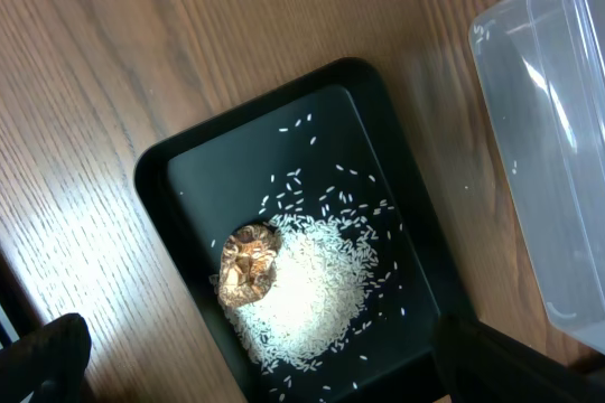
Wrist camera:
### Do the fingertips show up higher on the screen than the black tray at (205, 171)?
No.

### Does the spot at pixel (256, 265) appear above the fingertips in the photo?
Yes.

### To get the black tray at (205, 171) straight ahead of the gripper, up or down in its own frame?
It's down.

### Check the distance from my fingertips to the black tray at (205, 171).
Around 0.202 meters, I'd say.

